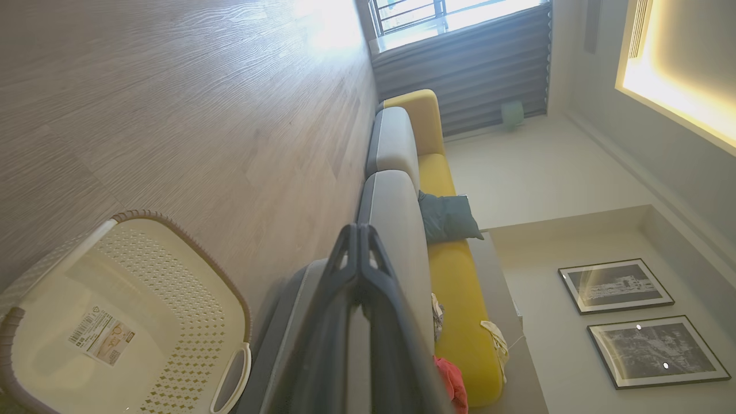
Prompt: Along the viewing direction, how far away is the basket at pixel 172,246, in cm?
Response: approx. 40.0 cm

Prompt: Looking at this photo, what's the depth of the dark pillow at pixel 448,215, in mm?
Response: approx. 2044 mm

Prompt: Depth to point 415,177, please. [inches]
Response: approx. 84.3 in

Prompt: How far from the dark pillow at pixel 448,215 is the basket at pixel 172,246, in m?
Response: approx. 1.864 m

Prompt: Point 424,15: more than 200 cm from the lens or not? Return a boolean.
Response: true

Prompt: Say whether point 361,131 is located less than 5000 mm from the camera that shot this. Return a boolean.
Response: true

